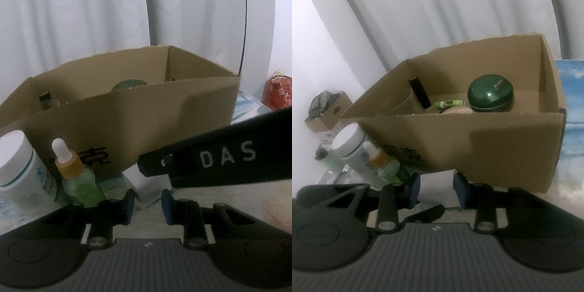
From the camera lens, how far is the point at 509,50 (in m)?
0.252

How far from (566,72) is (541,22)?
26.51 inches

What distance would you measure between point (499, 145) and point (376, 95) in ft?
0.917

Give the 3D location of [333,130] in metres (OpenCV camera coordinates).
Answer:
(-0.784, -0.105, 1.063)

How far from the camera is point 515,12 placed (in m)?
0.626

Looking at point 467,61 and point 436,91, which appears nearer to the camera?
point 467,61

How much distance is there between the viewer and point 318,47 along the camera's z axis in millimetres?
823

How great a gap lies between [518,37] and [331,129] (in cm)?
125.1

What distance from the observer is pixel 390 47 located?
42.13 inches

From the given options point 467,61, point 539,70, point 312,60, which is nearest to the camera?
point 539,70

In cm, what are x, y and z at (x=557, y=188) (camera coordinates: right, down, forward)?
(12.5, 4.6, 13.6)

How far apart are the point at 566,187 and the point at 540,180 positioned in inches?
1.33

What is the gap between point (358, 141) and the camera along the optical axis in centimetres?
19.9

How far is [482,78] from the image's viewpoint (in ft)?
0.876

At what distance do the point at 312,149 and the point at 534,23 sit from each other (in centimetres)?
197.3

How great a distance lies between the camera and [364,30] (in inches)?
38.56

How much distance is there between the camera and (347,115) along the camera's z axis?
0.895 ft

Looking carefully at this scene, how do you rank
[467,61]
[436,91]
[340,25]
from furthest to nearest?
[340,25] > [436,91] > [467,61]

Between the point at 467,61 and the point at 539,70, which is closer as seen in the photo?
the point at 539,70

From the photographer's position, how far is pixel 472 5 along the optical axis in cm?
68.6

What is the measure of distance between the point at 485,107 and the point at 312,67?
1.499m

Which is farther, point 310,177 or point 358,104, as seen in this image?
point 310,177

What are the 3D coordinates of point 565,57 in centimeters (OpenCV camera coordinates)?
(76.1, -50.9, 64.7)
